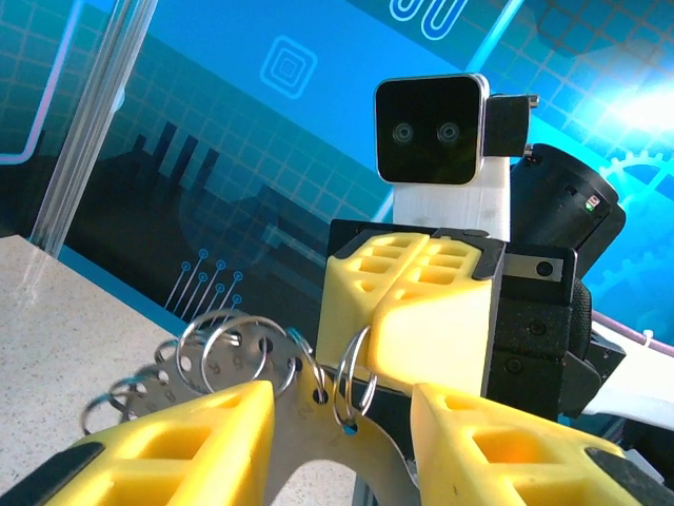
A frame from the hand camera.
distance camera point (195, 115)

The camera is 67.4cm from point (195, 115).

Given point (114, 127) and point (566, 98), return the one closer to the camera.

Closer: point (566, 98)

Give me the range from the camera to point (283, 116).

About 65.0cm from the camera.

Of point (476, 36) and point (26, 246), which has the smaller depth?

The nearer one is point (476, 36).

How much distance separates the camera from point (625, 278)?

61.6cm, roughly.

Quick check: how far is point (195, 115) from point (476, 36)?

About 45.0cm apart.

